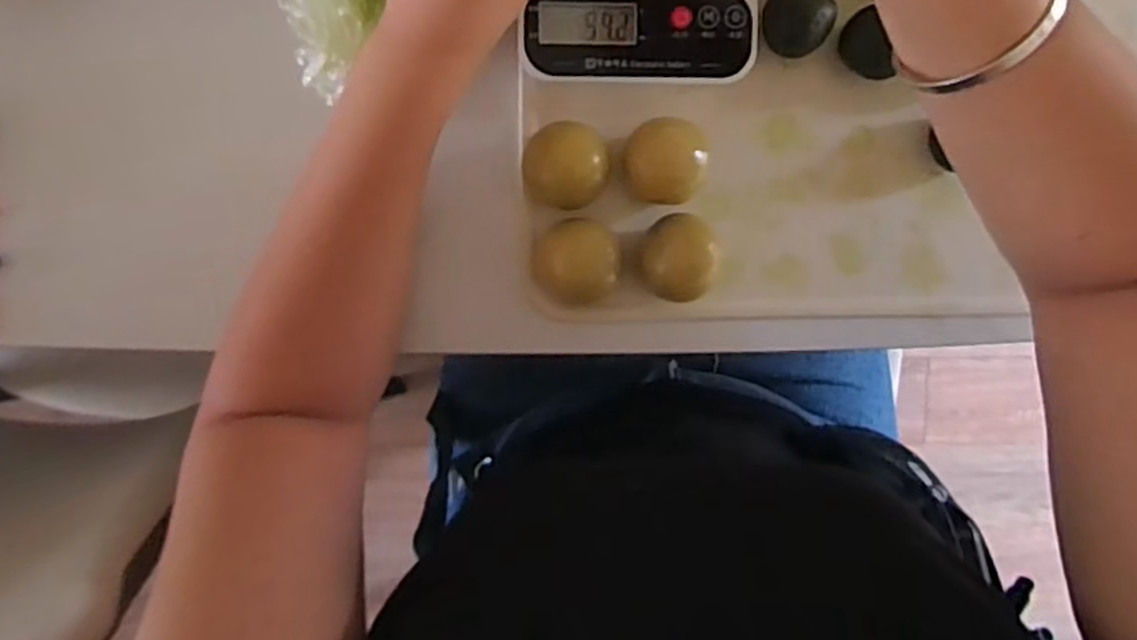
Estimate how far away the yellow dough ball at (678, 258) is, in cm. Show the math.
Edge pixels: (678, 213), (678, 302)
Real span ≈ 5.1 cm
Apparent span = 302 - 213 = 89 px
Focal length ≈ 750 px
Distance from the camera = focal length × real span / apparent span = 750 × 5.1 / 89 = 43.0 cm
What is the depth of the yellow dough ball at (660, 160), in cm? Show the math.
Edge pixels: (666, 117), (666, 205)
Real span ≈ 5.0 cm
Apparent span = 205 - 117 = 88 px
Distance from the camera = focal length × real span / apparent span = 750 × 5.0 / 88 = 42.6 cm
